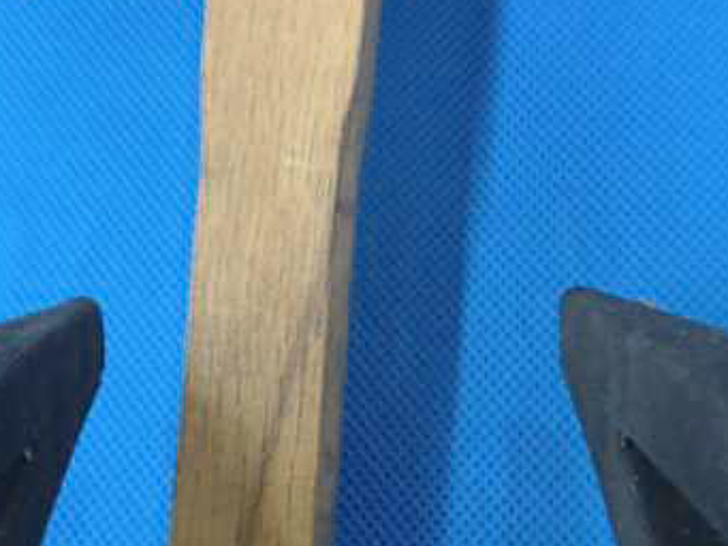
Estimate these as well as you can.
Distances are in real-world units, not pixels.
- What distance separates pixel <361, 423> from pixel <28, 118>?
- 2.7 inches
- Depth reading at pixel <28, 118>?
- 7.9 inches
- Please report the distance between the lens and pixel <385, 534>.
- 6.8 inches
